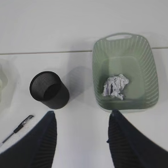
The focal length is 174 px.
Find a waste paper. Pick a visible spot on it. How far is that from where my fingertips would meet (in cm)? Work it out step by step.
Where the fingertips would meet: pixel (81, 115), depth ≈ 12.1 cm
Waste paper: pixel (115, 86), depth ≈ 47.8 cm
Ahead = object depth − fingertip depth = 47.8 − 12.1 = 35.7 cm
Right of the fingertips ≈ 9.0 cm
Down from the fingertips ≈ -0.5 cm
Straight-line distance = √(ahead² + right² + down²) = √(35.7² + 9.0² + (-0.5)²) = 36.8 cm
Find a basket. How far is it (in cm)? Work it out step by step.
Pixel: (153, 78)
Edge pixels: (92, 72), (156, 69)
Apparent size = √((156 − 92)² + (72 − 69)²) = 64 px
Real size ≈ 15.9 cm
Distance = focal length × real size ÷ apparent size = 174 × 15.9 ÷ 64 = 43.2 cm
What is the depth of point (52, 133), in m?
0.103
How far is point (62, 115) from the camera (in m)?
0.510
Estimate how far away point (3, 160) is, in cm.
6.6
